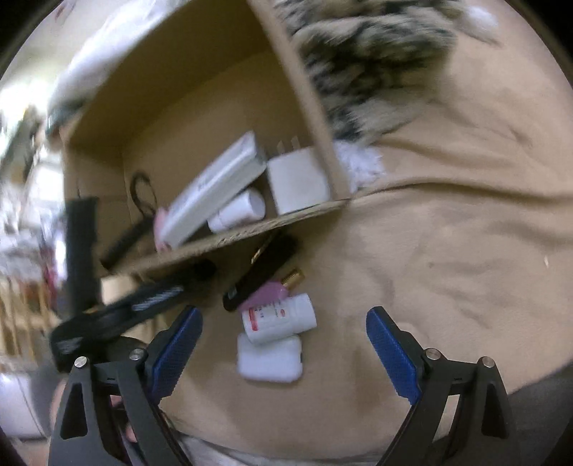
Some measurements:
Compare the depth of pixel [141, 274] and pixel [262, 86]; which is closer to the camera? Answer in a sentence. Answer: In the comparison between pixel [141, 274] and pixel [262, 86], the closer to the camera is pixel [262, 86].
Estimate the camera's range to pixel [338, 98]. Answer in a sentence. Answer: Pixel [338, 98] lies at roughly 143 mm from the camera.
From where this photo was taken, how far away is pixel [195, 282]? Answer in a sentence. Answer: Pixel [195, 282] appears at a camera distance of 163 mm.
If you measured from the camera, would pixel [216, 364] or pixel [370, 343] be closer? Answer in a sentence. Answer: Comparing pixel [216, 364] and pixel [370, 343], the smaller distance from the camera belongs to pixel [370, 343].
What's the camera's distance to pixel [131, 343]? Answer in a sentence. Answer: Along the camera's viewing axis, pixel [131, 343] is 123 mm out.
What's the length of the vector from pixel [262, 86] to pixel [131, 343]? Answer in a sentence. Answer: distance from pixel [262, 86] to pixel [131, 343] is roughly 243 mm
